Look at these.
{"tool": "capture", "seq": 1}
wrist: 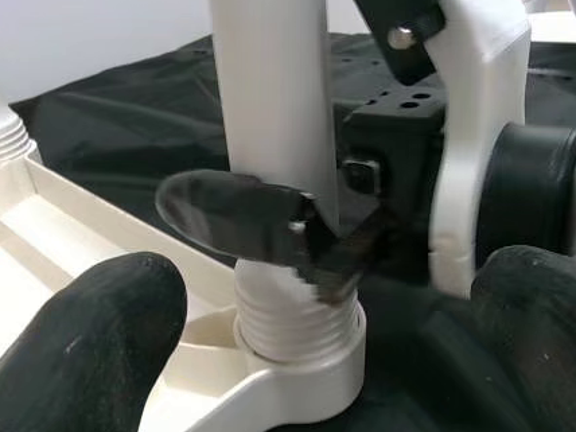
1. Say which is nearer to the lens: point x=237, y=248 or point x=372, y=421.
point x=237, y=248
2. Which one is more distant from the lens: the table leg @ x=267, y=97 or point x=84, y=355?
table leg @ x=267, y=97
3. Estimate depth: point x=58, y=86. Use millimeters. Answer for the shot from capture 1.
553
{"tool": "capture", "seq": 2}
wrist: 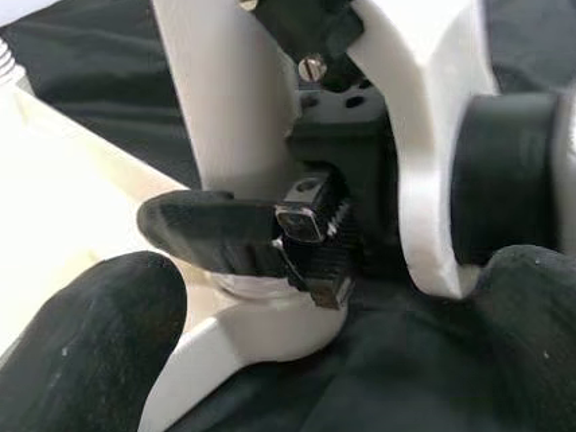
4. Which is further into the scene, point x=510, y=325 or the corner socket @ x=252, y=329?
corner socket @ x=252, y=329
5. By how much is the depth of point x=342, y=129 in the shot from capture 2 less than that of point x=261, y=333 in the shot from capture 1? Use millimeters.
56
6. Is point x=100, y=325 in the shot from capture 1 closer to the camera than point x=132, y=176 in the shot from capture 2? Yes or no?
Yes.
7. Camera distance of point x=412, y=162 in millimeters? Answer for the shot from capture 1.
152
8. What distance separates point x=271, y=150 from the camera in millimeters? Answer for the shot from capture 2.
157
